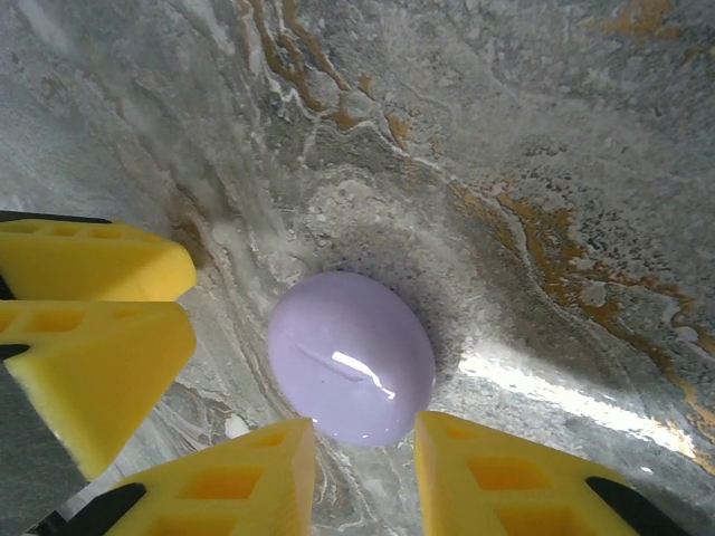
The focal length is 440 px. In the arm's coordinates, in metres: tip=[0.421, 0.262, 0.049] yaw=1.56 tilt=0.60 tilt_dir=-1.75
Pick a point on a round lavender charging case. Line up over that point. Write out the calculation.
Round lavender charging case: pixel (351, 356)
Going straight down, the gripper lands at: (391, 404)
Error right in the image ≈ -0.009 m
Error up in the image ≈ 0.011 m
Image right, in the arm's axes = (cos(yaw), sin(yaw)) = (cos(1.56), sin(1.56)) = (0.011, 1.000)
Image up, in the arm's axes = (-sin(yaw), cos(yaw)) = (-1.000, 0.011)
Move = error right × image right + error up × image up = -0.009 × (0.011, 1.000) + 0.011 × (-1.000, 0.011) = (-0.011, -0.009) m
Goal = tip + move = (0.421, 0.262) + (-0.011, -0.009) = (0.410, 0.253) m
Distance to move = √((-0.011)² + (-0.009)²) = 0.014 m
Lined up to begin with (within 0.02 m)? 0.014 < 0.02, so yes
